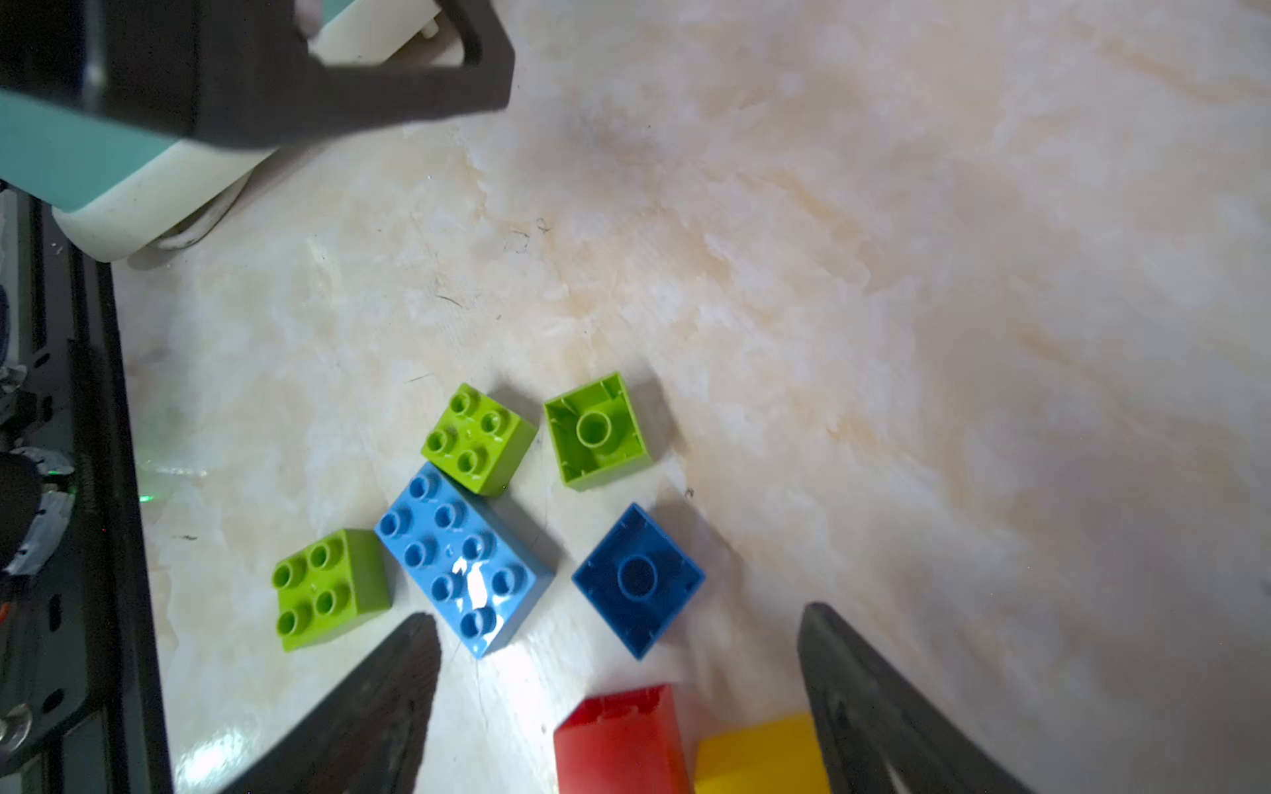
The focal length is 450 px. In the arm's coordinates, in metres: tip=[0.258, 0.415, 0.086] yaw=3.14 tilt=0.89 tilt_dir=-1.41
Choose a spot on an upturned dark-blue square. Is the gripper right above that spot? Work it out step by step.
Upturned dark-blue square: pixel (639, 582)
Where the gripper would land: (652, 620)
Gap right in the picture ≈ -0.005 m
Gap up in the picture ≈ 0.010 m
Picture right, in the arm's axes = (cos(yaw), sin(yaw)) = (cos(3.14), sin(3.14)) = (-1.000, 0.002)
Picture up, in the arm's axes = (-sin(yaw), cos(yaw)) = (-0.002, -1.000)
Move = gap right · picture right + gap up · picture up = -0.005 · (-1.000, 0.002) + 0.010 · (-0.002, -1.000) = (0.005, -0.010) m
Target = tip + move = (0.258, 0.415) + (0.005, -0.010) = (0.263, 0.405) m
Distance to move = √(0.005² + (-0.010)²) = 0.011 m
Lined up (within 0.02 m)? 0.011 < 0.02, so yes
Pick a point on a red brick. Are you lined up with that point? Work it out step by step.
Red brick: pixel (618, 738)
Where the gripper would land: (652, 620)
Gap right in the picture ≈ -0.010 m
Gap up in the picture ≈ -0.027 m
Picture right, in the arm's axes = (cos(yaw), sin(yaw)) = (cos(3.14), sin(3.14)) = (-1.000, 0.002)
Picture up, in the arm's axes = (-sin(yaw), cos(yaw)) = (-0.002, -1.000)
Move = gap right · picture right + gap up · picture up = -0.010 · (-1.000, 0.002) + (-0.027) · (-0.002, -1.000) = (0.010, 0.027) m
Target = tip + move = (0.258, 0.415) + (0.010, 0.027) = (0.268, 0.442) m
Distance to move = √(0.010² + 0.027²) = 0.029 m
Lined up (within 0.02 m)? 0.029 ≥ 0.02, so no
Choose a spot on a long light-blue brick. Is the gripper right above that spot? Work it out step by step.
Long light-blue brick: pixel (465, 556)
Where the gripper would land: (652, 620)
Gap right in the picture ≈ -0.066 m
Gap up in the picture ≈ 0.018 m
Picture right, in the arm's axes = (cos(yaw), sin(yaw)) = (cos(3.14), sin(3.14)) = (-1.000, 0.002)
Picture up, in the arm's axes = (-sin(yaw), cos(yaw)) = (-0.002, -1.000)
Move = gap right · picture right + gap up · picture up = -0.066 · (-1.000, 0.002) + 0.018 · (-0.002, -1.000) = (0.066, -0.018) m
Target = tip + move = (0.258, 0.415) + (0.066, -0.018) = (0.324, 0.397) m
Distance to move = √(0.066² + (-0.018)²) = 0.068 m
Lined up (within 0.02 m)? 0.068 ≥ 0.02, so no
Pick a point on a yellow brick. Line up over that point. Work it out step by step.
Yellow brick: pixel (761, 753)
Where the gripper would land: (652, 620)
Gap right in the picture ≈ 0.029 m
Gap up in the picture ≈ -0.031 m
Picture right, in the arm's axes = (cos(yaw), sin(yaw)) = (cos(3.14), sin(3.14)) = (-1.000, 0.002)
Picture up, in the arm's axes = (-sin(yaw), cos(yaw)) = (-0.002, -1.000)
Move = gap right · picture right + gap up · picture up = 0.029 · (-1.000, 0.002) + (-0.031) · (-0.002, -1.000) = (-0.029, 0.031) m
Target = tip + move = (0.258, 0.415) + (-0.029, 0.031) = (0.229, 0.446) m
Distance to move = √((-0.029)² + 0.031²) = 0.042 m
Lined up to begin with (within 0.02 m)? 0.042 ≥ 0.02, so no
